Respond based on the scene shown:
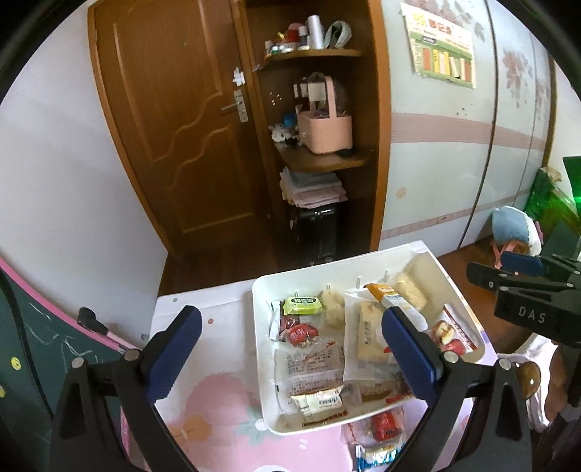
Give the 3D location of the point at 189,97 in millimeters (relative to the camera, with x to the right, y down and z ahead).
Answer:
(-537, -807, 924)

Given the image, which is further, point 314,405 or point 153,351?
point 314,405

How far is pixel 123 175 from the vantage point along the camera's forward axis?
1.037 metres

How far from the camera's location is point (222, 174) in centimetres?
127.4

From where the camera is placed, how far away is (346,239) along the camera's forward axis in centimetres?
122.3

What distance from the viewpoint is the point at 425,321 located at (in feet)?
0.940

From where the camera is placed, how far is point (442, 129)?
25.77 inches

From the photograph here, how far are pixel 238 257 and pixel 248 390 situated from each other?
1195mm

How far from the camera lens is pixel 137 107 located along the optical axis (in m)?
0.860

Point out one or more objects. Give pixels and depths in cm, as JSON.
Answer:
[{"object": "pink tablecloth", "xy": [218, 421], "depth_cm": 26.2}]

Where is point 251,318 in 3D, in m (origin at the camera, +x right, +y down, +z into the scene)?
(-0.071, 0.136, 0.406)

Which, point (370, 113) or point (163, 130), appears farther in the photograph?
point (163, 130)

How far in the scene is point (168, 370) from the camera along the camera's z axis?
70mm

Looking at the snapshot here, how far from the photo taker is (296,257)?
1.383m

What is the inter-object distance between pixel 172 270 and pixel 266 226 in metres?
0.754

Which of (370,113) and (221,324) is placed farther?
(370,113)

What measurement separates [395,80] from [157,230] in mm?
1609

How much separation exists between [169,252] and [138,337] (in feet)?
2.509
